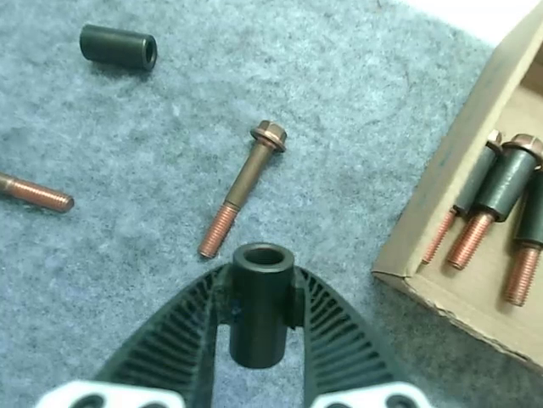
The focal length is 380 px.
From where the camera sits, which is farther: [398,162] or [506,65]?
[398,162]

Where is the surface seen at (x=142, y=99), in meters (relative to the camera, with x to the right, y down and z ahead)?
(-0.075, -0.057, 0.208)

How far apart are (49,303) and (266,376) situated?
0.373ft

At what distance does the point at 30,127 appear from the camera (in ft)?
0.670

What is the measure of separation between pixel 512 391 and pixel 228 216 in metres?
0.166

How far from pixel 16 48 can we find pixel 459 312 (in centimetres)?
25.9

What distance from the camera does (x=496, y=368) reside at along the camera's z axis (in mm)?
191

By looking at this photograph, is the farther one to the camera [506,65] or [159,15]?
[159,15]

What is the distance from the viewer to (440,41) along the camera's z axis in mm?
218

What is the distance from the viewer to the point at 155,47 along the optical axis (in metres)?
0.209

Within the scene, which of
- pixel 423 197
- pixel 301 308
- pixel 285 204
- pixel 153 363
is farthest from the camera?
pixel 285 204

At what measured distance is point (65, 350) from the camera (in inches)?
7.41

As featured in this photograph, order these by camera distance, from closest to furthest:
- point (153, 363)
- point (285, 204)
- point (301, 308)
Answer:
point (153, 363) < point (301, 308) < point (285, 204)

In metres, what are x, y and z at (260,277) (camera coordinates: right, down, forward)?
(-0.006, 0.022, 0.114)

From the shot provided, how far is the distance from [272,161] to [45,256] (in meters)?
0.125

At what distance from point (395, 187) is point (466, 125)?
4.5 cm

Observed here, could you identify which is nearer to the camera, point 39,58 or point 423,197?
point 423,197

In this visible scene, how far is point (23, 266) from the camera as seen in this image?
194mm

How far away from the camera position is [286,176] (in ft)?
0.667

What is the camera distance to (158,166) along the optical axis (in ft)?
0.663

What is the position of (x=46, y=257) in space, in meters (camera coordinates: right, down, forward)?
(-0.119, 0.027, 0.194)

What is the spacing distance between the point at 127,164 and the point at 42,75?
70 mm

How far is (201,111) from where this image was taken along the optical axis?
207 millimetres
